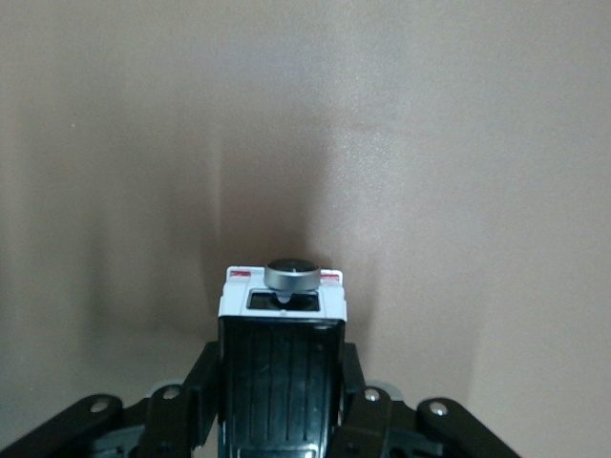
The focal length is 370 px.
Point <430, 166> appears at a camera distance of 163 mm.
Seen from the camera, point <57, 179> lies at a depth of 154 mm.
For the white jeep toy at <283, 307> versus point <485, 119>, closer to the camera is the white jeep toy at <283, 307>.
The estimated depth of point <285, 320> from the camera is 126 mm.
